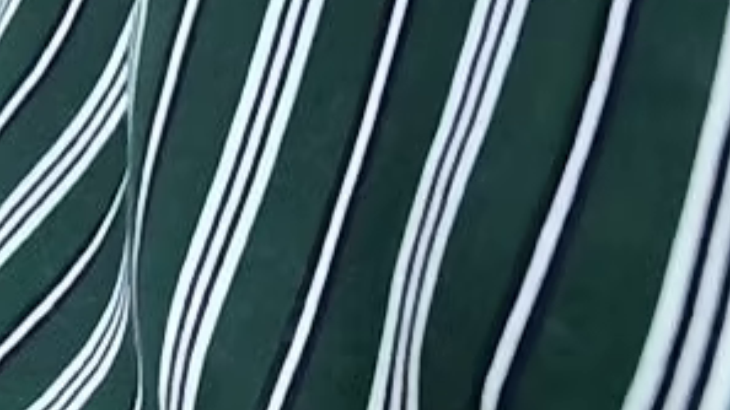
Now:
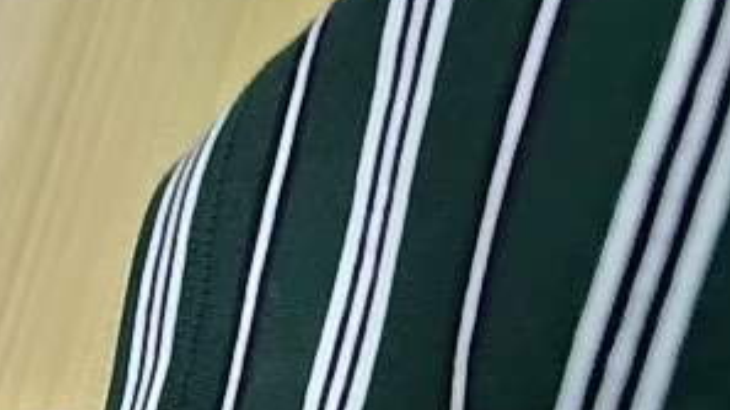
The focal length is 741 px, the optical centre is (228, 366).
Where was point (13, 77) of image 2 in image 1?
out of view
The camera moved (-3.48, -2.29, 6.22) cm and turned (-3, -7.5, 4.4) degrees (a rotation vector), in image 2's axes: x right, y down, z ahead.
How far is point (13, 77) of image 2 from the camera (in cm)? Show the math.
Match in image 1: out of view, so can't triangulate
Estimated depth ~ 25.2 cm
